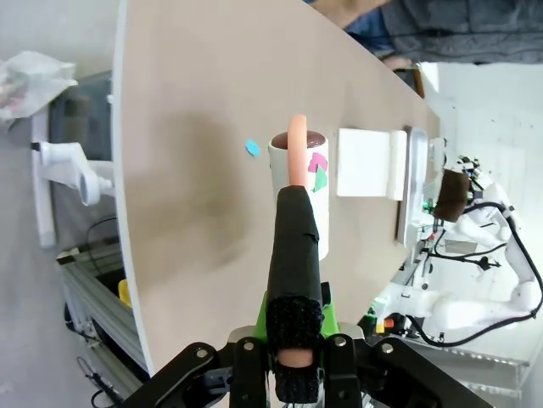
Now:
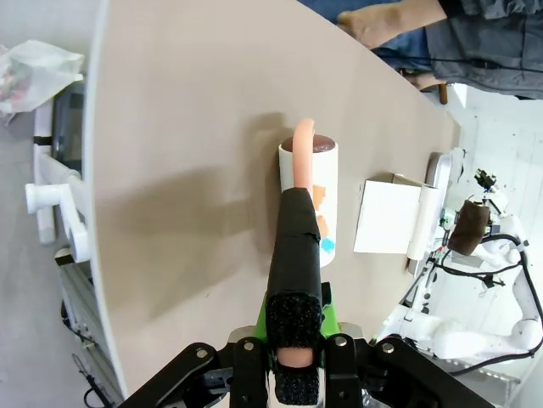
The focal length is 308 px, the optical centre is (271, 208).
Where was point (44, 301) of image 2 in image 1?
[46, 305]
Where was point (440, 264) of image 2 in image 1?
[434, 253]
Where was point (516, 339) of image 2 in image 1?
[515, 302]
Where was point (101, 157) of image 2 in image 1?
[129, 61]
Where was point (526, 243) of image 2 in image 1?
[511, 208]
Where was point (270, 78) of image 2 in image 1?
[246, 28]
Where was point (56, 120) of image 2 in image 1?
[52, 126]
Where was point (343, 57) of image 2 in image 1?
[304, 22]
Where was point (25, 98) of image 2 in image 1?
[23, 104]
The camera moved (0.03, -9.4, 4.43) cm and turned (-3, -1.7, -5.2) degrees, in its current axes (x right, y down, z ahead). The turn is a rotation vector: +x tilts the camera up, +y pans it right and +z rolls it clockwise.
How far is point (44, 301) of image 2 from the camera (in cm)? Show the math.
In image 1: (46, 305)
Lens distortion: too large to triangulate
Depth ≈ 79.8 cm
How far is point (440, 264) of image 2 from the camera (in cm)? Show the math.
In image 1: (434, 253)
Lens distortion: too large to triangulate
Depth ≈ 240.1 cm
